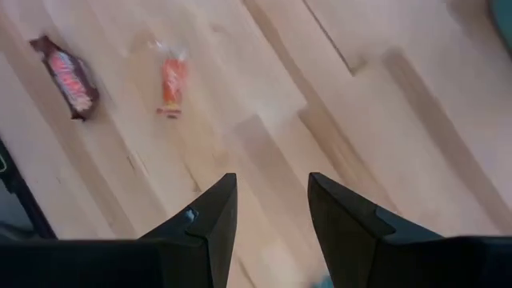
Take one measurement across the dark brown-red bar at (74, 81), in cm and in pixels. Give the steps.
Real size: about 8.5 cm
Endpoints: (50, 38), (91, 113)
Apparent size = sqrt((91 - 50)^2 + (113 - 38)^2) = 85 px
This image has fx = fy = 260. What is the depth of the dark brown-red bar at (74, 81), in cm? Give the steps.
Distance from the camera = focal length * real size / apparent size = 260 * 8.5 / 85 = 26.0 cm
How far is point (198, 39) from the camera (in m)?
0.25
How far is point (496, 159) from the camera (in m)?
0.20
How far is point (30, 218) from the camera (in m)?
0.30
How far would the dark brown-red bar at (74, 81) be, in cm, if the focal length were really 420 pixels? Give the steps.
Distance from the camera = focal length * real size / apparent size = 420 * 8.5 / 85 = 42.0 cm
